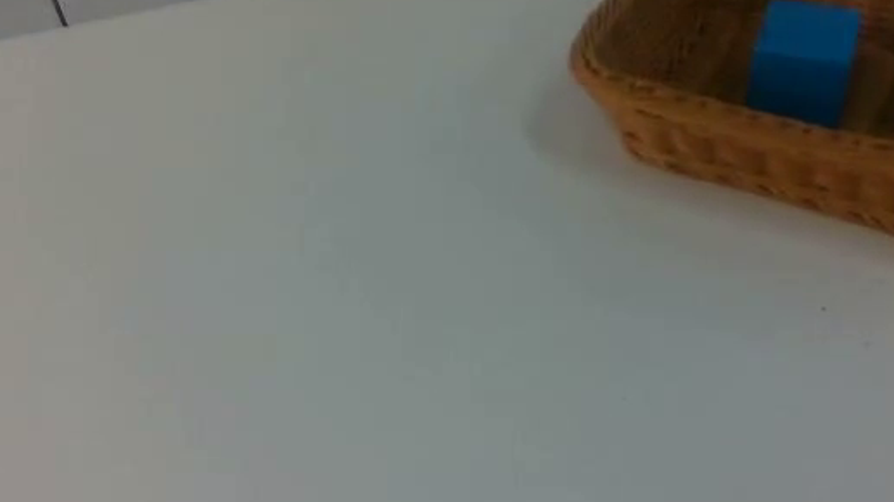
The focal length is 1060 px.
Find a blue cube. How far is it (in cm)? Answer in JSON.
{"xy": [803, 59], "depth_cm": 54.0}
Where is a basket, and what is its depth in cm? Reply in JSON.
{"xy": [782, 161], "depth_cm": 53.0}
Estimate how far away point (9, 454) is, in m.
0.486
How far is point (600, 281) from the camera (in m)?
0.535
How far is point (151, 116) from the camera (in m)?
0.640
